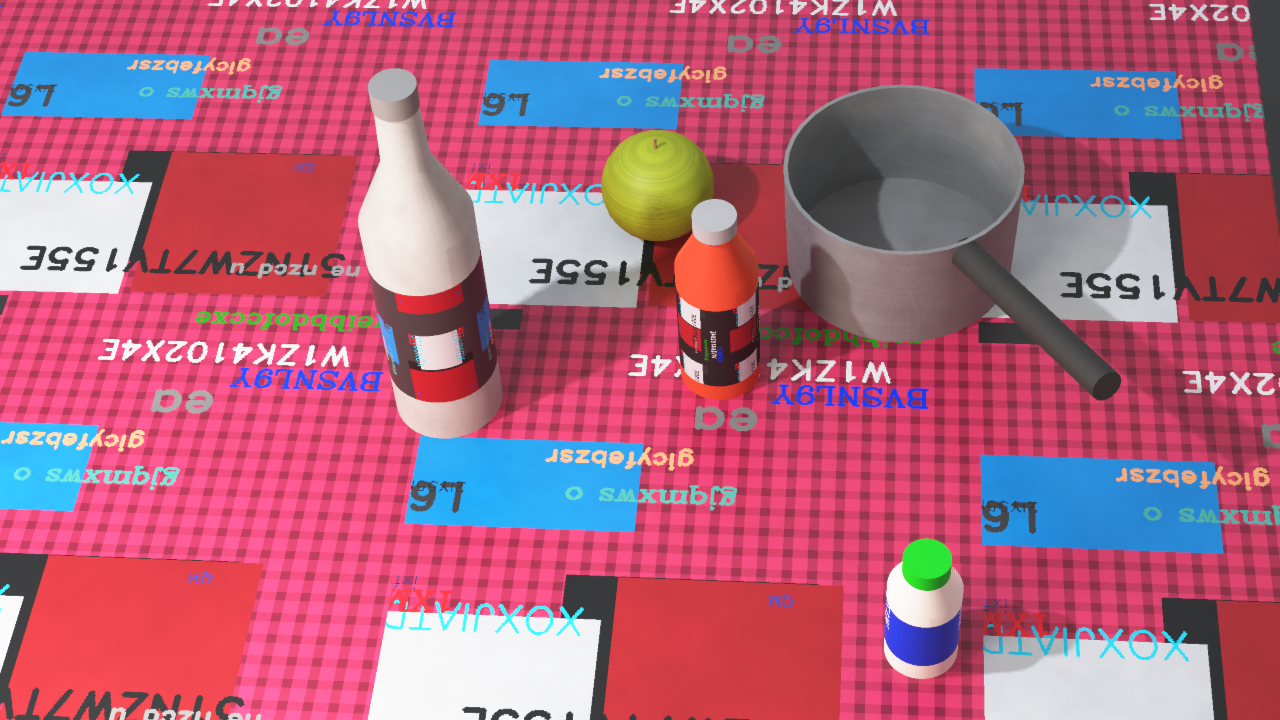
| point (923,690) range from camera | 4.7 feet |
| depth order the bottle seen at (923,611) vs the pot seen at (916,200) - farther | the pot |
| point (236,233) observed depth | 5.7 feet |
| depth at point (809,147) | 5.5 feet |
